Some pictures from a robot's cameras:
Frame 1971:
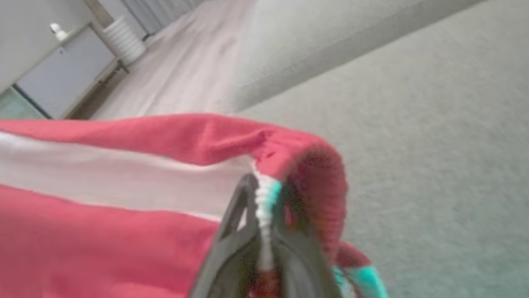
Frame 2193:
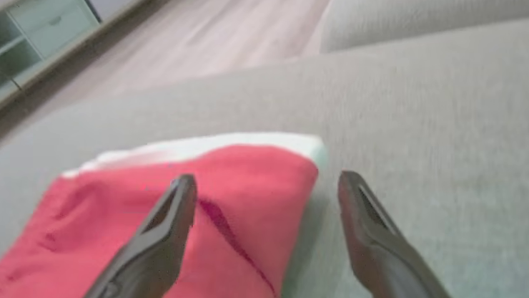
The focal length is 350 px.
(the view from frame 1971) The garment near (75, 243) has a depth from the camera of 14 cm.
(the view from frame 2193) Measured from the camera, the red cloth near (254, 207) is 13 cm away.
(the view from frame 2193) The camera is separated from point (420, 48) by 27 cm.
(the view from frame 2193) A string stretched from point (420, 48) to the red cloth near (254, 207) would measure 21 cm.
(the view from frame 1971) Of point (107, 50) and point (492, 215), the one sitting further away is point (107, 50).
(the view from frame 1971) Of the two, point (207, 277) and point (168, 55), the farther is point (168, 55).
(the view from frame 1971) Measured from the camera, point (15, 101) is 204 cm away.
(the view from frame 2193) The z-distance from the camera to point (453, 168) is 16 cm.
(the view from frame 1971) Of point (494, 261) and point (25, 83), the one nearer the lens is point (494, 261).
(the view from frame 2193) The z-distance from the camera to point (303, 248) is 16 cm.
